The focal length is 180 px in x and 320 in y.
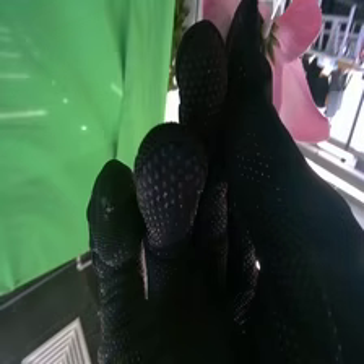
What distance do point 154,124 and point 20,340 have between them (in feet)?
7.092

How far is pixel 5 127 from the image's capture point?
2.908 feet

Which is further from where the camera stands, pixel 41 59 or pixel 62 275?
pixel 62 275

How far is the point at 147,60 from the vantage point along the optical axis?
124.9 centimetres

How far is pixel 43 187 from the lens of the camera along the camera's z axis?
1072 millimetres

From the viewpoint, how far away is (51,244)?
3.878 feet

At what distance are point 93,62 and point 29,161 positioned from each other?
0.460 m

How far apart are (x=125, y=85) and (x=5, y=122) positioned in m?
0.602

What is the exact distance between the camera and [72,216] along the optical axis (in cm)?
122.2

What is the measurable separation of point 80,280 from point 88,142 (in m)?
1.880

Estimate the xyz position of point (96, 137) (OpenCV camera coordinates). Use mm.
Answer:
(-555, -156, 1166)

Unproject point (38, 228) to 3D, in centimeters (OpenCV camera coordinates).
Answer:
(-88.8, 16.3, 111.0)

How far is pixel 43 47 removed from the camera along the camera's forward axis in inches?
34.61

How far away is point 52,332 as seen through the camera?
2169 mm

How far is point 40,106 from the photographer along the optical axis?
94.2cm

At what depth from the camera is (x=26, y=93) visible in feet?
2.927

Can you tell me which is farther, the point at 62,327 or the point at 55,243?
the point at 62,327

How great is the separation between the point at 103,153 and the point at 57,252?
0.486m

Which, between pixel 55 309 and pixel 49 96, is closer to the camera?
pixel 49 96

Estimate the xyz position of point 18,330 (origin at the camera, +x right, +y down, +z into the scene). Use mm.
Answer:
(-1896, 969, 2096)

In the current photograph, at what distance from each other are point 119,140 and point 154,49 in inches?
16.99
